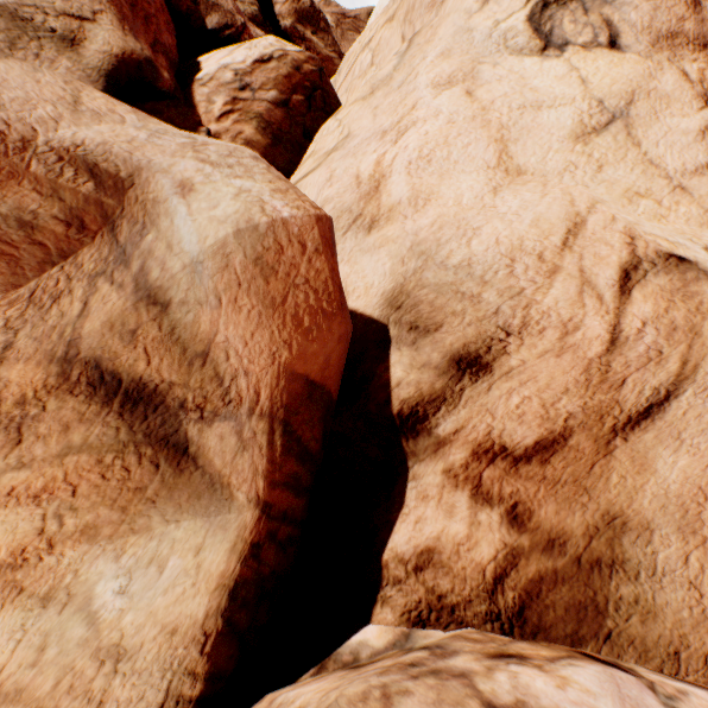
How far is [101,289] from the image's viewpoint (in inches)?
144

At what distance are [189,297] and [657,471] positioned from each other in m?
4.58

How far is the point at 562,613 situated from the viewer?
3.43 meters

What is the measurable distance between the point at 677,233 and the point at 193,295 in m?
5.48

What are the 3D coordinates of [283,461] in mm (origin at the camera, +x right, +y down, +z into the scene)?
(-639, 971, 3405)

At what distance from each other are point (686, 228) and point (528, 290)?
8.07 ft

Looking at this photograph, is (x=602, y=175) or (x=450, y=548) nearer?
(x=450, y=548)

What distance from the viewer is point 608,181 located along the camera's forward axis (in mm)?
5142

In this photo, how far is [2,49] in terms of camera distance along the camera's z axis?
13.2ft

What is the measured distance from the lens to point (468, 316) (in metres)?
4.10

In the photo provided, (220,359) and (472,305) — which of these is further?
(472,305)

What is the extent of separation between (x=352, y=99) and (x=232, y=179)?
16.8 feet

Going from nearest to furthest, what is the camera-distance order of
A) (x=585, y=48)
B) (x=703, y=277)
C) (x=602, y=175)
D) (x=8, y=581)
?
1. (x=8, y=581)
2. (x=703, y=277)
3. (x=602, y=175)
4. (x=585, y=48)

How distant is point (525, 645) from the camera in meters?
3.19

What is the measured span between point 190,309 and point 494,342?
9.79 ft

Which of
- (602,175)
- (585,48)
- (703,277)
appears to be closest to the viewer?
(703,277)

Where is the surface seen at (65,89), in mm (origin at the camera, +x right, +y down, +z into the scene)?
(-3146, -2882, 4146)

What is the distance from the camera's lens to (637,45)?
5968 millimetres

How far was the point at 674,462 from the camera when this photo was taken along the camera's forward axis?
11.5 ft

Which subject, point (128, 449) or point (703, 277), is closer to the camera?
point (128, 449)

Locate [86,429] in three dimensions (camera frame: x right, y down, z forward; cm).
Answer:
(-244, 69, 341)

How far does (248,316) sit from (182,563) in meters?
2.14

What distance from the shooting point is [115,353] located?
3499 millimetres
